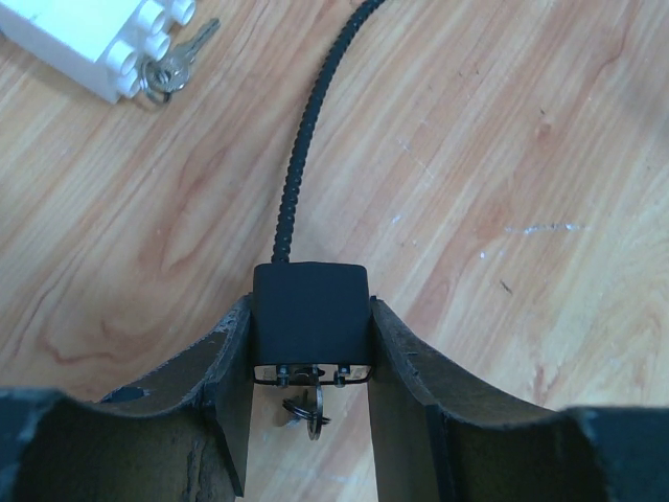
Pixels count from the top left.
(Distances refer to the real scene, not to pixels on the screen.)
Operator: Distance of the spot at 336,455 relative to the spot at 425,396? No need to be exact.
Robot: About 11 cm
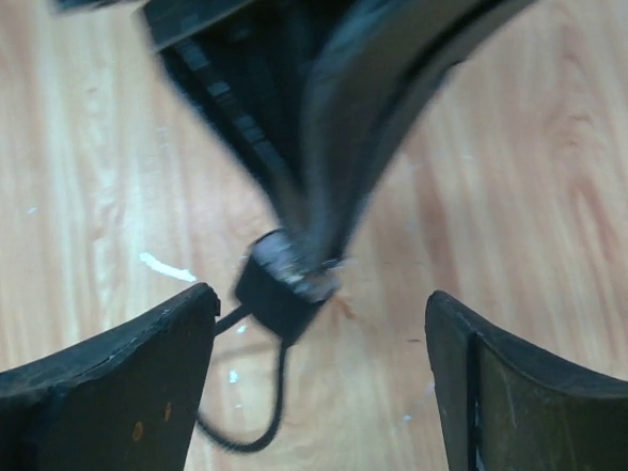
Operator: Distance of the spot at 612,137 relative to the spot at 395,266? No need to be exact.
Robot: About 16 cm
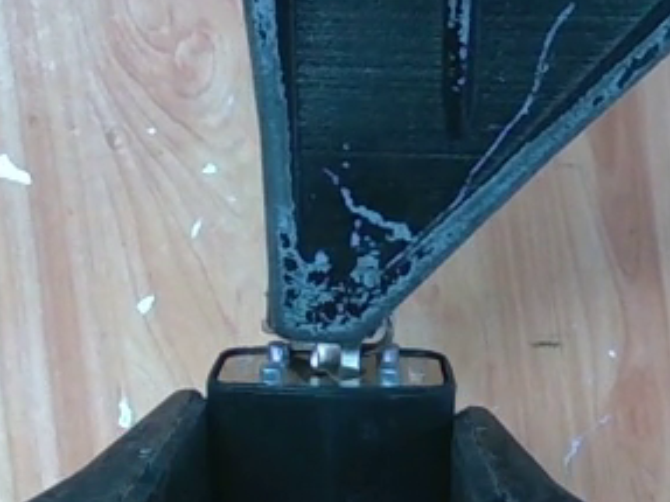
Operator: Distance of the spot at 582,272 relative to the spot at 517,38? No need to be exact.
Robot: About 14 cm
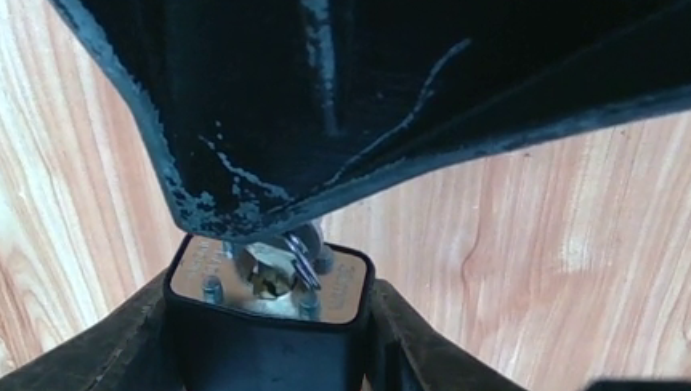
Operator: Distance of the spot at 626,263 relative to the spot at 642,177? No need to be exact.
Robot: About 4 cm
